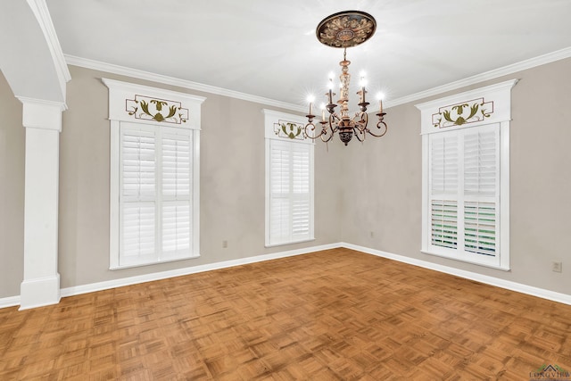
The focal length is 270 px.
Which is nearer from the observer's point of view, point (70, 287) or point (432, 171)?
point (70, 287)

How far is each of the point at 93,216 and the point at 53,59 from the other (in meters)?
1.84

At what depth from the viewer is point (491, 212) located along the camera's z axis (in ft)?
12.2

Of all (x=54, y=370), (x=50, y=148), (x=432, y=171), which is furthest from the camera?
(x=432, y=171)

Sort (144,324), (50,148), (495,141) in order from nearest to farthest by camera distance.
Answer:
1. (144,324)
2. (50,148)
3. (495,141)

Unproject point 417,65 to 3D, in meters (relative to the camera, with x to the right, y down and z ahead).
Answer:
(1.71, -1.63, 3.48)

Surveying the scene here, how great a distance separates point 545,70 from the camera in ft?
10.8

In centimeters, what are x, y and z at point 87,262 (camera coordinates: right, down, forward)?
(-252, 92, 341)

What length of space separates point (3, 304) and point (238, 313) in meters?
2.65

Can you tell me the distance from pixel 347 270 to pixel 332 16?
3.46 metres

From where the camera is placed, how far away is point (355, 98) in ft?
15.7

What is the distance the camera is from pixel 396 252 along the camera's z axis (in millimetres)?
4902

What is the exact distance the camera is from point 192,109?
162 inches

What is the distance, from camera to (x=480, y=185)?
12.5 ft

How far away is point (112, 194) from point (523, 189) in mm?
5351

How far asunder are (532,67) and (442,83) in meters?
1.01

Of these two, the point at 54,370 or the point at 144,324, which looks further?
the point at 144,324

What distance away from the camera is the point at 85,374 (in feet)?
6.27

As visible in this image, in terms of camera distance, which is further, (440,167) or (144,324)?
(440,167)

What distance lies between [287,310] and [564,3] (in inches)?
150

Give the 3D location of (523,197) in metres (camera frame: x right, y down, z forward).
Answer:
(3.07, 0.09, 3.46)

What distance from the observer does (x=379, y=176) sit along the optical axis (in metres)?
5.21

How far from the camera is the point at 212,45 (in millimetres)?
3010
